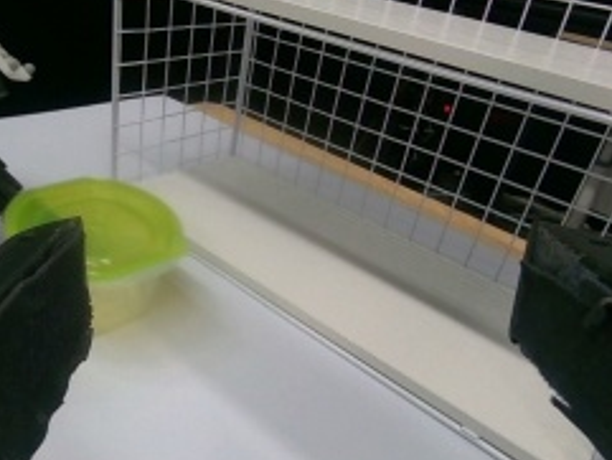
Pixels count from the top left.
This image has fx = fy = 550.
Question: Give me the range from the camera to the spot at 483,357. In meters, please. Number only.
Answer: 0.37

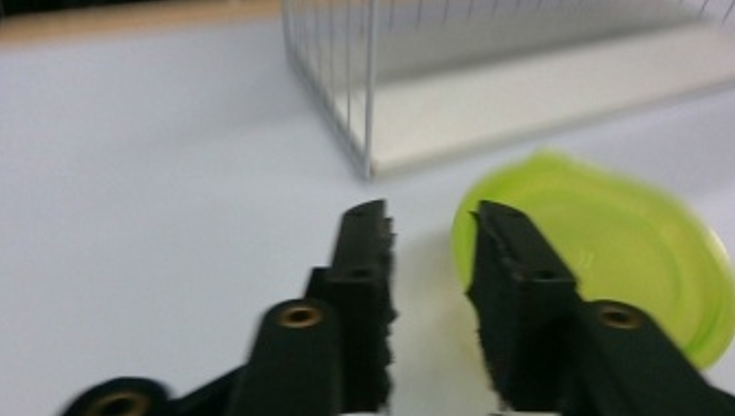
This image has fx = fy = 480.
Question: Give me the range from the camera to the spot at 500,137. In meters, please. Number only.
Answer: 0.31

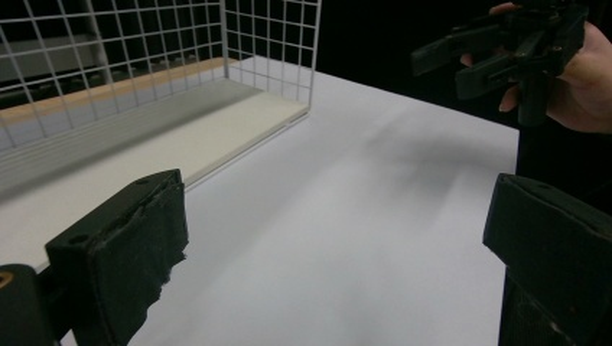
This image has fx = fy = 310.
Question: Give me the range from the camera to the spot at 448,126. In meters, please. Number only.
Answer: 0.46

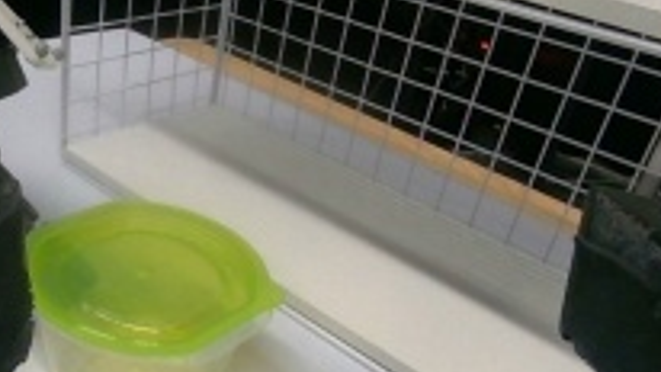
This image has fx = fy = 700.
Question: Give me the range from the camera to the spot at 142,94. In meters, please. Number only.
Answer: 0.61

